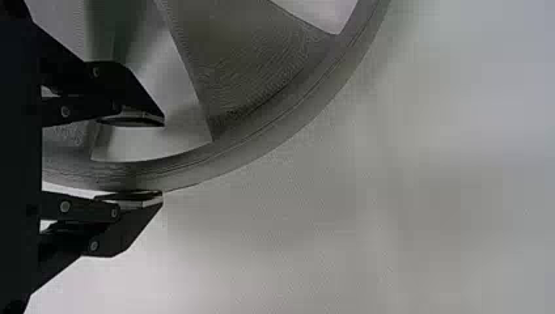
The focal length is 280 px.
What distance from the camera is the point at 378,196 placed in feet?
0.57

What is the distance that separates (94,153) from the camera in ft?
0.59

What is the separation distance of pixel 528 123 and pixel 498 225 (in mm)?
65

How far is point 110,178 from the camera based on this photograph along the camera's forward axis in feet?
0.44

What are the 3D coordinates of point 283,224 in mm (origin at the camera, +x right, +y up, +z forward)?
(3, -41, 177)

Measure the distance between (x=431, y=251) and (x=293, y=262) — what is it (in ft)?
0.28

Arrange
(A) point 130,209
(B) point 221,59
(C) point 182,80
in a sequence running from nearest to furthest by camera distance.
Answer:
(A) point 130,209
(B) point 221,59
(C) point 182,80

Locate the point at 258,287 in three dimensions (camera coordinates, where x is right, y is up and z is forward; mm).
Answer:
(-13, -80, 177)

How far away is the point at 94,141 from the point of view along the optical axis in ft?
0.59

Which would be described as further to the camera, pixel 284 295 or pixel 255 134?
pixel 284 295

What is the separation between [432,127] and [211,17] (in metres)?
0.15

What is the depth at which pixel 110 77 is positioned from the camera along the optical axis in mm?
118

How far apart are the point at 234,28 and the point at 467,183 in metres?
0.17

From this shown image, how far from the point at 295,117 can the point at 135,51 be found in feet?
0.41

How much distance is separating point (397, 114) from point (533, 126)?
0.08m

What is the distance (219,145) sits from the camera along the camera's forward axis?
0.13 meters

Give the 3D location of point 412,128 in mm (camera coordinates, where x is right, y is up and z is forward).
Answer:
(83, 19, 175)

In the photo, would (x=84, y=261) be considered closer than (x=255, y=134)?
No

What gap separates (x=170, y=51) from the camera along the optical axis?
18.2cm

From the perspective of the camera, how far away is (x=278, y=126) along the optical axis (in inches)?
5.25

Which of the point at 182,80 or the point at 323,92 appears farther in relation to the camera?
the point at 182,80

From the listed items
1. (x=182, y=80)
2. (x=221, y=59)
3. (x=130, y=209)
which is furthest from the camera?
(x=182, y=80)

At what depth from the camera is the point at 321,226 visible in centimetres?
17.6
